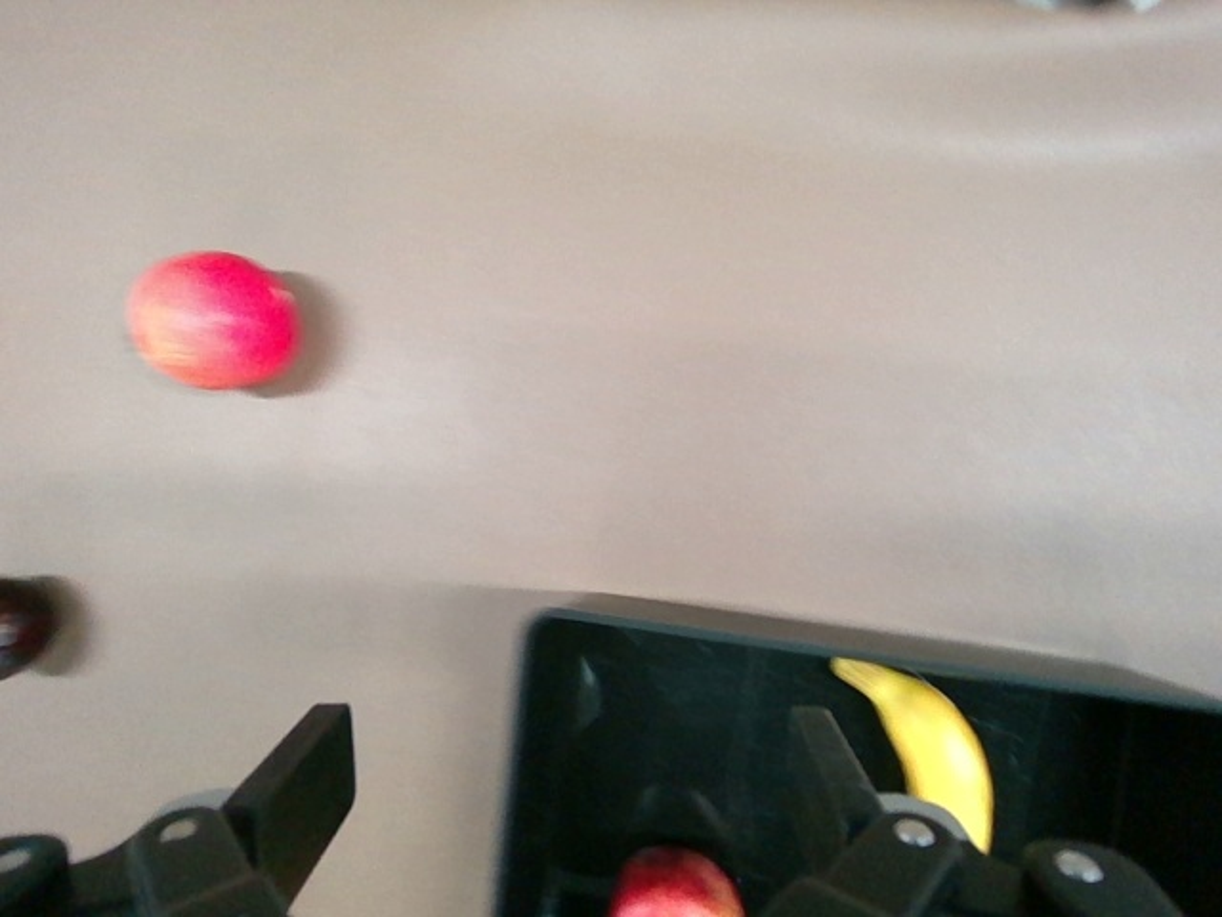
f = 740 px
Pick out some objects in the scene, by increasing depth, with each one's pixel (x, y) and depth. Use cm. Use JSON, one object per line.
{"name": "yellow banana", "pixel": [944, 763], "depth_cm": 36.2}
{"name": "red apple", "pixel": [209, 319], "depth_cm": 37.4}
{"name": "black plastic bin", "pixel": [621, 700], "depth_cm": 41.6}
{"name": "dark red fruit", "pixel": [27, 614], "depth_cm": 42.5}

